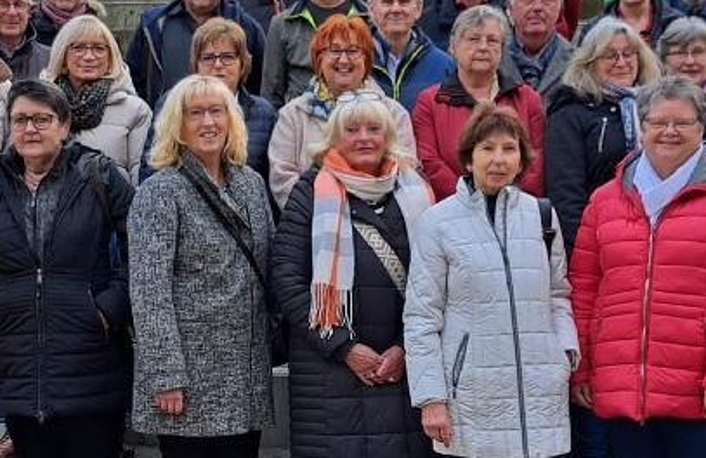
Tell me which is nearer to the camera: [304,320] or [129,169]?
[304,320]

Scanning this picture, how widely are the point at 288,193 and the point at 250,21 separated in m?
1.80

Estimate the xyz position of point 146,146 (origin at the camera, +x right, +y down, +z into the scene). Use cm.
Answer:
(-82, -33, 476)

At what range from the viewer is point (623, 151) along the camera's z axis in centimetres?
449

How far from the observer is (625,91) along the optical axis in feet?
14.7

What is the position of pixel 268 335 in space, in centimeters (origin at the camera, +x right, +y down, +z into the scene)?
(-31, 39, 426)

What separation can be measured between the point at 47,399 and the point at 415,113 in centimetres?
178

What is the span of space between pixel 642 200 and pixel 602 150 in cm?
61

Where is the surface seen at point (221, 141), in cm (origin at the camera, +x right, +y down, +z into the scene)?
(-46, -31, 420)

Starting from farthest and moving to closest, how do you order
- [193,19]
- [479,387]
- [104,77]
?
[193,19], [104,77], [479,387]

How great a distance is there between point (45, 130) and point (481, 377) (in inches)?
69.4

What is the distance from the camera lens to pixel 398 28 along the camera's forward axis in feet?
16.4

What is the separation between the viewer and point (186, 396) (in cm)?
406

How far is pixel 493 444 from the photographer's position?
3.85 m

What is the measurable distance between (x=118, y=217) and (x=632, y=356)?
1.90 metres

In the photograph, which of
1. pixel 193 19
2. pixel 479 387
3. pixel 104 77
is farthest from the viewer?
pixel 193 19

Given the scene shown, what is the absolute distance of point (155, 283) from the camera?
4.04 meters

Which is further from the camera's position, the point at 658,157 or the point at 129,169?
the point at 129,169

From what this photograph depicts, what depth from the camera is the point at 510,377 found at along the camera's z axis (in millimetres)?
3855

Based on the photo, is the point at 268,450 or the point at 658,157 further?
the point at 268,450

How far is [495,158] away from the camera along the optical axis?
393 cm

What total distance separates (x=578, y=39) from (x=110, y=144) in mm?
2070

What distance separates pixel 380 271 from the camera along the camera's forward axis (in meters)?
4.11
